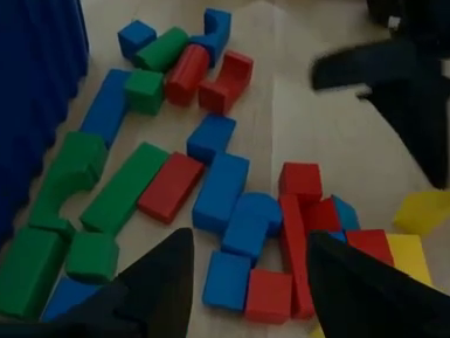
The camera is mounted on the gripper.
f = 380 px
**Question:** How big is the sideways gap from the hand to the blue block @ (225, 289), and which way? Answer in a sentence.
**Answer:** The side-to-side move that centers the gripper on the blue block @ (225, 289) is 0.006 m to the left.

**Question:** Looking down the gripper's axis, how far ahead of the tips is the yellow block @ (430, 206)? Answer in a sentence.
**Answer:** Looking down the gripper's axis, the fingertips are behind the yellow block @ (430, 206) by 0.176 m.

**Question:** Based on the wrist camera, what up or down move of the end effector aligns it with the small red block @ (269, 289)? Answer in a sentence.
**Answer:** In the wrist view, the vertical jog that puts the tool tip in line with the small red block @ (269, 289) is 0.104 m down.

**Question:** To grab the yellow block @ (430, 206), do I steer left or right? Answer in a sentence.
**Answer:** For alignment with the yellow block @ (430, 206), the direction of travel is right.

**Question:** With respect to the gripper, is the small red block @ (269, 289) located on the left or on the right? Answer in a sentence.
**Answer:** To bring the tool in line with the small red block @ (269, 289), nudge it right.

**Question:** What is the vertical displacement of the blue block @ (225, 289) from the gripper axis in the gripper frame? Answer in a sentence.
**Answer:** In end-effector coordinates, the vertical delta from the gripper's pointing axis to the blue block @ (225, 289) is 0.108 m down.

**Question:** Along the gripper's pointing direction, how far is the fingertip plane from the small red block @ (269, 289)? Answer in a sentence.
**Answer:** The fingertips would draw level with the small red block @ (269, 289) after a forward move of 0.124 m.

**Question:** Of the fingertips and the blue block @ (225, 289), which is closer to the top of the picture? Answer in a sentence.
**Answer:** The fingertips are closer to the top edge than the blue block @ (225, 289).

